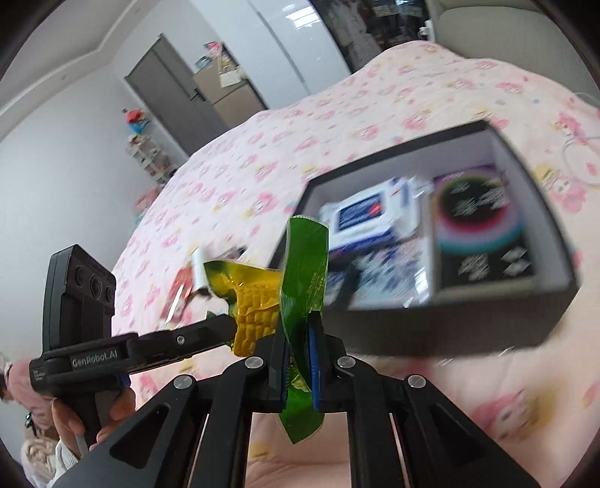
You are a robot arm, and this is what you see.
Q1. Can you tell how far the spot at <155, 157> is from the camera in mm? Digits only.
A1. 2200

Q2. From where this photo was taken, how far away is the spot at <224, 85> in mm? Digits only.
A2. 1562

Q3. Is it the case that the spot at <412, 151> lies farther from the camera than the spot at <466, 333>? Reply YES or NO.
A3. YES

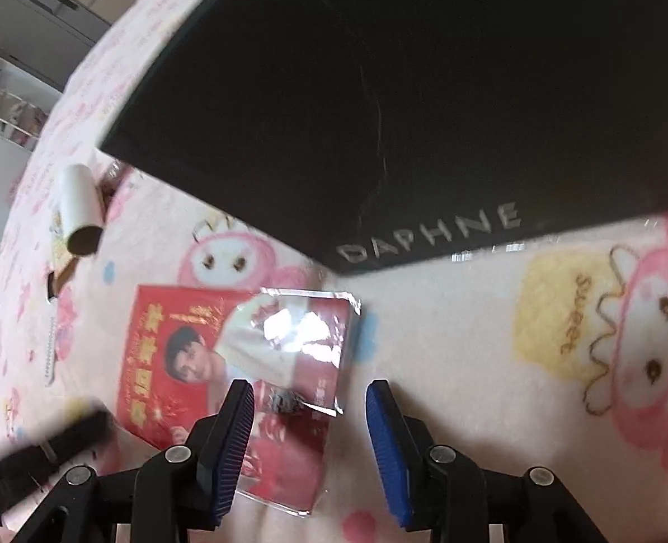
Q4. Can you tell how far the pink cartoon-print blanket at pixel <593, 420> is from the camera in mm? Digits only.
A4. 80

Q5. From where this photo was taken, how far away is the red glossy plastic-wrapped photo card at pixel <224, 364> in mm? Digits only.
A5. 145

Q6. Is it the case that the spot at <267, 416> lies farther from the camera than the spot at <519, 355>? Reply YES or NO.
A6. YES

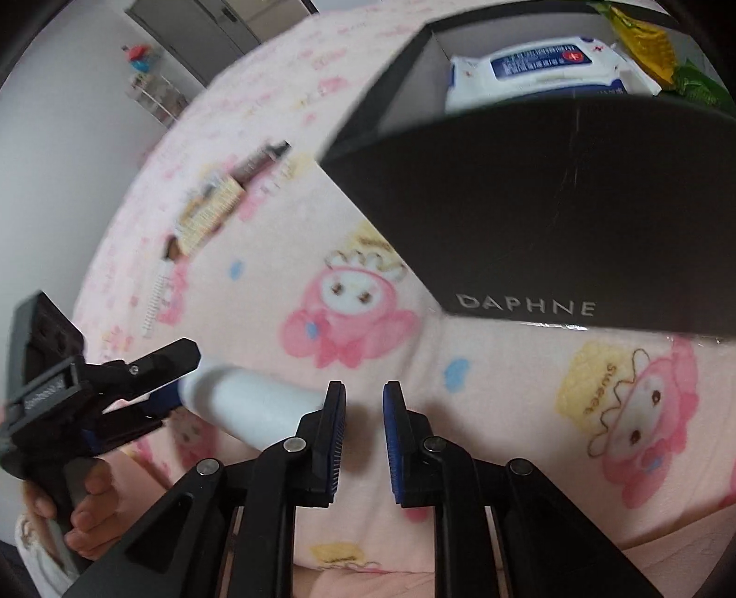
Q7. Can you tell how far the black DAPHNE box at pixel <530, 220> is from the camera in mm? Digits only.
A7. 76

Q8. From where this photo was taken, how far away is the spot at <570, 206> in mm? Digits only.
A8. 63

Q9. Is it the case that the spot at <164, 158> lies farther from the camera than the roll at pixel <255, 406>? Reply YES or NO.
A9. YES

